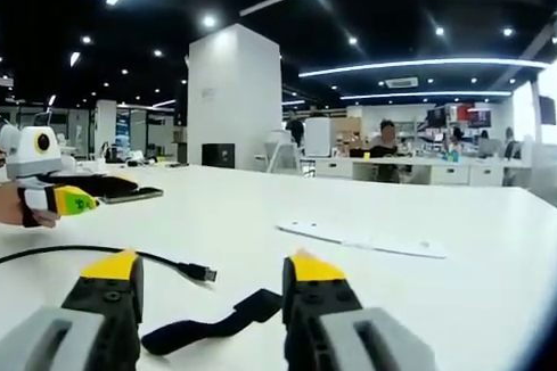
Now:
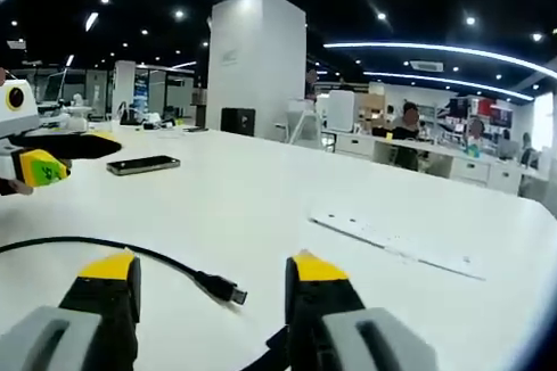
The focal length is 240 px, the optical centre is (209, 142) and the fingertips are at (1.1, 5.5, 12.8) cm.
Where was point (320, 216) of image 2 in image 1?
[285, 224]
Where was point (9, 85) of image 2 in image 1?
[36, 131]
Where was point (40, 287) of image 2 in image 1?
[42, 288]
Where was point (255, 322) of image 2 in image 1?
[226, 295]
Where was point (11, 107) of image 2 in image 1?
[39, 150]
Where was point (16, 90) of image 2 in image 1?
[43, 136]
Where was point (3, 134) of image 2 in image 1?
[32, 173]
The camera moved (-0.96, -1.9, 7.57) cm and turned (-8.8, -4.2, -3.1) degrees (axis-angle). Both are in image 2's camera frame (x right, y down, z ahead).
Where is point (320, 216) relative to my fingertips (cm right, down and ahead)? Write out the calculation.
In image 1: (285, 224)
Lens distortion: large, but it has little effect on this depth
Without the rotation = (285, 224) rotated by (8.8, 4.2, 3.1) degrees = (298, 190)
Disparity in y = 190 - 216 = -26 px
Pixels from centre = 190 - 142 = 48 px
Depth = (focal length * move down - pixels from centre * move ahead) / disparity = (240 * (-1.9) - 48 * 7.57) / (-26) = (-456 - 363.36) / (-26) = -819.36 / (-26) = 31.5 cm
Right of the camera: about 16.3 cm
Down from the camera: about 10.9 cm
From the fingertips = (right, down, depth) - fingertips = (16.3, 10.9, 31.5) - (1.1, 5.5, 12.8) = (15.2, 5.4, 18.7) cm
Between the fingers? no
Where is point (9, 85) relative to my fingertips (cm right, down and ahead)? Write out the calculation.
In image 1: (36, 131)
Lens distortion: too large to triangulate
Depth by eye: about 19.1 cm
Right of the camera: about -22.2 cm
Down from the camera: about -6.3 cm
From the fingertips = (right, down, depth) - fingertips = (-22.2, -6.3, 19.1) - (1.1, 5.5, 12.8) = (-23.3, -11.8, 6.3) cm
Between the fingers? no
